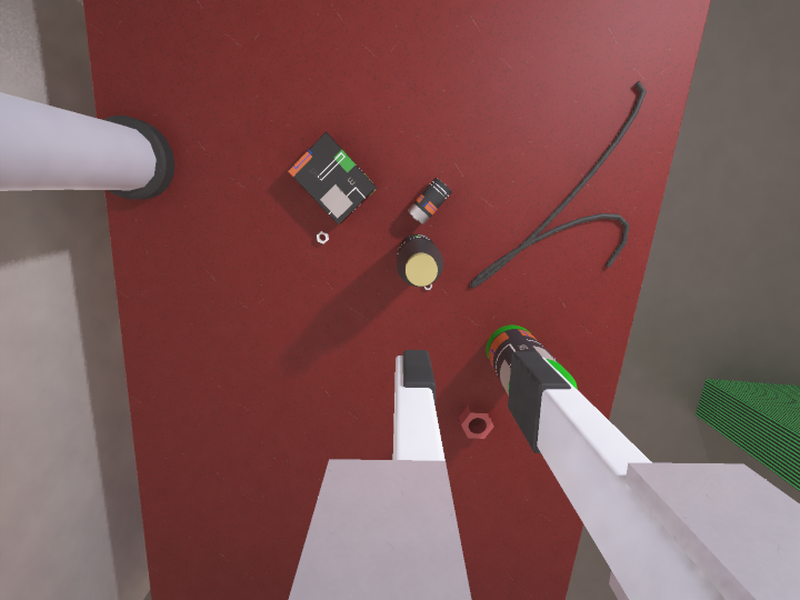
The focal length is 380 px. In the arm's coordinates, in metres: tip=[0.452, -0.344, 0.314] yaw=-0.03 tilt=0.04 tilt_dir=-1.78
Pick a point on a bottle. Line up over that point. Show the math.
Bottle: pixel (419, 260)
Going straight down, the gripper lands at: (426, 266)
Error right in the picture ≈ -0.007 m
Error up in the picture ≈ 0.006 m
Picture right, in the arm's axes = (cos(yaw), sin(yaw)) = (cos(-0.03), sin(-0.03)) = (1.000, -0.030)
Picture up, in the arm's axes = (-sin(yaw), cos(yaw)) = (0.030, 1.000)
Move = error right · picture right + error up · picture up = -0.007 · (1.000, -0.030) + 0.006 · (0.030, 1.000) = (-0.007, 0.006) m
Goal = tip + move = (0.452, -0.344) + (-0.007, 0.006) = (0.445, -0.338) m
Length of the move = √((-0.007)² + 0.006²) = 0.009 m
Lined up before the move (within 0.02 m)? 0.009 < 0.02, so yes
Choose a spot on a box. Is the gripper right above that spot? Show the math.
Box: pixel (332, 178)
Going straight down, the gripper lands at: (426, 266)
Error right in the picture ≈ -0.102 m
Error up in the picture ≈ 0.083 m
Picture right, in the arm's axes = (cos(yaw), sin(yaw)) = (cos(-0.03), sin(-0.03)) = (1.000, -0.030)
Picture up, in the arm's axes = (-sin(yaw), cos(yaw)) = (0.030, 1.000)
Move = error right · picture right + error up · picture up = -0.102 · (1.000, -0.030) + 0.083 · (0.030, 1.000) = (-0.100, 0.086) m
Goal = tip + move = (0.452, -0.344) + (-0.100, 0.086) = (0.352, -0.258) m
Length of the move = √((-0.100)² + 0.086²) = 0.132 m
Lined up (within 0.02 m)? 0.132 ≥ 0.02, so no
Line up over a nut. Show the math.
Nut: pixel (320, 240)
Going straight down, the gripper lands at: (426, 266)
Error right in the picture ≈ -0.123 m
Error up in the picture ≈ 0.011 m
Picture right, in the arm's axes = (cos(yaw), sin(yaw)) = (cos(-0.03), sin(-0.03)) = (1.000, -0.030)
Picture up, in the arm's axes = (-sin(yaw), cos(yaw)) = (0.030, 1.000)
Move = error right · picture right + error up · picture up = -0.123 · (1.000, -0.030) + 0.011 · (0.030, 1.000) = (-0.123, 0.015) m
Goal = tip + move = (0.452, -0.344) + (-0.123, 0.015) = (0.329, -0.329) m
Length of the move = √((-0.123)² + 0.015²) = 0.124 m
Lined up before the move (within 0.02 m)? 0.124 ≥ 0.02, so no
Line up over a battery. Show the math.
Battery: pixel (429, 201)
Going straight down, the gripper lands at: (426, 266)
Error right in the picture ≈ 0.007 m
Error up in the picture ≈ 0.058 m
Picture right, in the arm's axes = (cos(yaw), sin(yaw)) = (cos(-0.03), sin(-0.03)) = (1.000, -0.030)
Picture up, in the arm's axes = (-sin(yaw), cos(yaw)) = (0.030, 1.000)
Move = error right · picture right + error up · picture up = 0.007 · (1.000, -0.030) + 0.058 · (0.030, 1.000) = (0.009, 0.058) m
Goal = tip + move = (0.452, -0.344) + (0.009, 0.058) = (0.461, -0.286) m
Length of the move = √(0.009² + 0.058²) = 0.059 m
Lined up before the move (within 0.02 m)? 0.059 ≥ 0.02, so no
